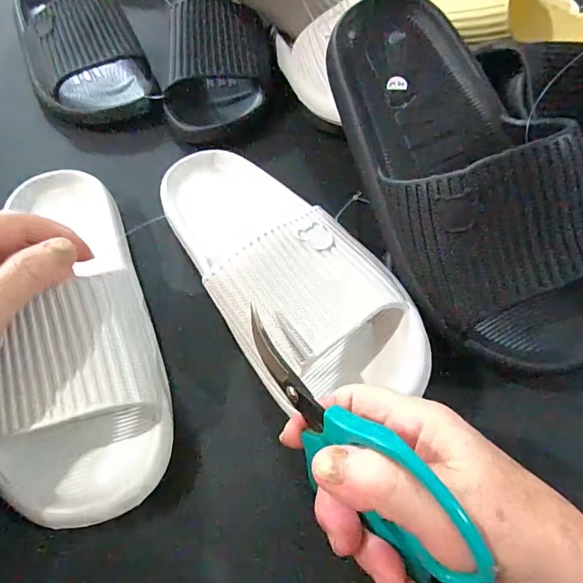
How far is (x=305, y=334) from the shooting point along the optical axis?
242mm

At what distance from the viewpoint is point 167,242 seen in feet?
1.125

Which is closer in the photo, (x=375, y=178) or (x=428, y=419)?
(x=428, y=419)

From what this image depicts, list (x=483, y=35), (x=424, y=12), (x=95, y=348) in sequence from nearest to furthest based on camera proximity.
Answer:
(x=95, y=348)
(x=424, y=12)
(x=483, y=35)

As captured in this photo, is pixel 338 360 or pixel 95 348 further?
pixel 338 360

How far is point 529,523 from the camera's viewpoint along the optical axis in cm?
16.0

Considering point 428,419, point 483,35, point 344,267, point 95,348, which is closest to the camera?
point 428,419

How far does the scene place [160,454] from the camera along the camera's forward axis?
9.48 inches

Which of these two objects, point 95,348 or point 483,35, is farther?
point 483,35

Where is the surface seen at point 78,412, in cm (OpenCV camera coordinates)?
(-11.1, 6.3, 22.6)

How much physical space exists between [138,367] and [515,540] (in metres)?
0.192

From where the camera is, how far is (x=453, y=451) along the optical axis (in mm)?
179

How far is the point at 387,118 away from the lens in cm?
29.1

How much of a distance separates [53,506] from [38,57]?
16.35 inches

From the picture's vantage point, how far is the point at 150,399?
0.799 feet

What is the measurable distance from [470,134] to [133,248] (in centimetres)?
25.2

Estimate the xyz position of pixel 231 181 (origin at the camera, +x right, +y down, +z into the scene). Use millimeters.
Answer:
(-48, -88, 350)

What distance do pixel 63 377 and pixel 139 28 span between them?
0.444 m

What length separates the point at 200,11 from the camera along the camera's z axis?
1.370 feet

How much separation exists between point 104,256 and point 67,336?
0.081 m

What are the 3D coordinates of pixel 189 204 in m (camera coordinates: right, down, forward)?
(-0.080, -0.068, 0.340)

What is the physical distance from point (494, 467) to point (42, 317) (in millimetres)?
229

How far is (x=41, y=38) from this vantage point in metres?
0.419
